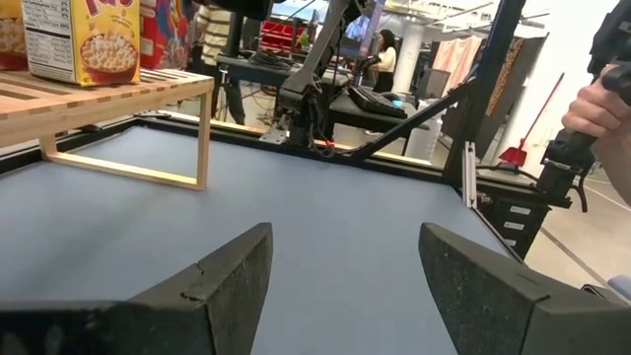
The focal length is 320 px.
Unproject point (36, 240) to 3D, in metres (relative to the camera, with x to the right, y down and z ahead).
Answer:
(-0.289, 0.061, 0.324)

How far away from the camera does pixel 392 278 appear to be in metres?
0.374

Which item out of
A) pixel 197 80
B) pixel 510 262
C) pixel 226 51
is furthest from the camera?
pixel 226 51

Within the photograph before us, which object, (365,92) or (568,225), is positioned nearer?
(365,92)

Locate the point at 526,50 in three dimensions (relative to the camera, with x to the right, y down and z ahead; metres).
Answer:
(2.456, -1.528, 3.719)

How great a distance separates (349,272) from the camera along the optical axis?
37.0cm

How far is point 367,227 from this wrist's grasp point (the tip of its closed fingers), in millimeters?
377

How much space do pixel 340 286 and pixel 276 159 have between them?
1.271 ft

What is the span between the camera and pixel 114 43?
260 millimetres

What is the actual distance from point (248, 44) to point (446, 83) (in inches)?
151.96

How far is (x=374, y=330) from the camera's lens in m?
0.295

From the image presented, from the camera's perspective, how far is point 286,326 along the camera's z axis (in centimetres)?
28.0

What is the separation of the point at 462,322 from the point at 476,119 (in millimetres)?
679

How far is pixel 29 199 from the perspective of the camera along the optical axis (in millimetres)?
387

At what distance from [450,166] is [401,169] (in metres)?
0.106

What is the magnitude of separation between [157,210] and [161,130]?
362 millimetres

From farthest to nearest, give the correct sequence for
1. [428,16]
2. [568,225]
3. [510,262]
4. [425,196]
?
[428,16] → [568,225] → [425,196] → [510,262]

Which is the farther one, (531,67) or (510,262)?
(531,67)

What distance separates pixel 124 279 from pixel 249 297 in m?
0.276

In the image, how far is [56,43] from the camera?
0.739 feet

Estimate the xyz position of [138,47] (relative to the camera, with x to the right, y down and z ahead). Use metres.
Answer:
(-0.165, -0.122, 0.290)

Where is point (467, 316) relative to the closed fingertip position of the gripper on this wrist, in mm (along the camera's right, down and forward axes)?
(27, 14, -32)

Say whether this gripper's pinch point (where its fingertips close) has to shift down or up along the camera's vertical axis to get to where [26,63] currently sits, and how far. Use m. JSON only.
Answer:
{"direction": "up", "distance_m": 0.115}

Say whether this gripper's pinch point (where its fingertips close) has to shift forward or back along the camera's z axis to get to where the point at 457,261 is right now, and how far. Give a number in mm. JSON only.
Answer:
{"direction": "back", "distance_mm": 28}

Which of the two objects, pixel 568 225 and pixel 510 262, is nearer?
pixel 510 262

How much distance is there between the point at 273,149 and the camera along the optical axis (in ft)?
2.371

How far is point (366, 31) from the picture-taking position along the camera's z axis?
130.7 centimetres
